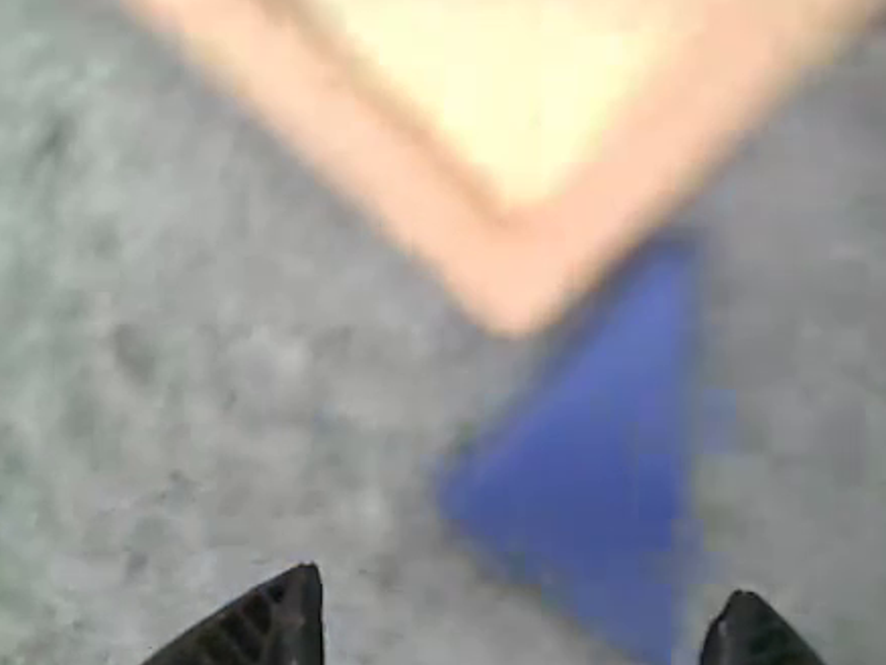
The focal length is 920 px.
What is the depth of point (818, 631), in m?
0.152
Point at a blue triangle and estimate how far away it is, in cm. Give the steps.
Position in the image: (570, 493)
Edge pixels: (472, 449), (689, 455)
Size in pixels = sqrt((689 - 472)^2 + (455 - 449)^2) = 217 px
Physical size: about 3.1 cm
Distance = focal length * physical size / size in pixels = 920 * 3.1 / 217 = 13.1 cm
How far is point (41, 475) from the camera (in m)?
0.141
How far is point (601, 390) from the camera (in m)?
0.127
